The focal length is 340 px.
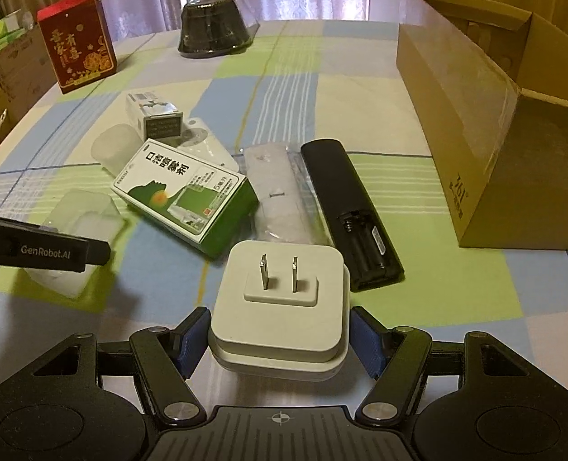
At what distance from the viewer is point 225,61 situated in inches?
18.29

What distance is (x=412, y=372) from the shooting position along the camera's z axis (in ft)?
0.232

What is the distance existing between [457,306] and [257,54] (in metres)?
0.455

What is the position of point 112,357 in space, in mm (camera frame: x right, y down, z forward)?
(-48, 35, 81)

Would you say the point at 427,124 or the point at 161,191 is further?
the point at 427,124

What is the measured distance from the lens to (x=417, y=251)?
229mm

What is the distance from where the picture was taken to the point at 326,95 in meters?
0.377

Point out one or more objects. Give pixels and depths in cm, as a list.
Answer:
- white barcode box (155, 113): 28.1 cm
- red gift box (77, 40): 40.9 cm
- black remote (349, 214): 23.9 cm
- white plug adapter (281, 308): 12.3 cm
- large open cardboard box (507, 123): 14.9 cm
- dark domed container (213, 27): 45.7 cm

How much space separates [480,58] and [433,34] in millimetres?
109

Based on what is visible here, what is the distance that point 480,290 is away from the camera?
20.3 cm

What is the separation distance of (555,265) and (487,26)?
1.156ft

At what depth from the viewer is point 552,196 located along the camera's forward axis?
6.88 inches

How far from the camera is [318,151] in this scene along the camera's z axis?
11.49 inches

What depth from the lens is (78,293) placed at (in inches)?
8.62

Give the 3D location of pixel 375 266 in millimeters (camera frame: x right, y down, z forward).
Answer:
(59, 23, 212)

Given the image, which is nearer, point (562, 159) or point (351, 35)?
point (562, 159)

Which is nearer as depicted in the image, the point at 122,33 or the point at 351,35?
the point at 351,35

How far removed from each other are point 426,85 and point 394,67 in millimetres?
162
